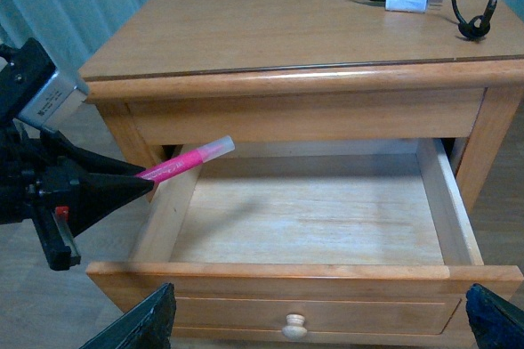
Using the drawer @ [302, 272] as the anchor, which vertical direction in the image is the marker @ [189, 160]? Answer up or down.
up
Does the marker @ [189, 160] appear to the left or to the right of the drawer @ [302, 272] in the frame?
left
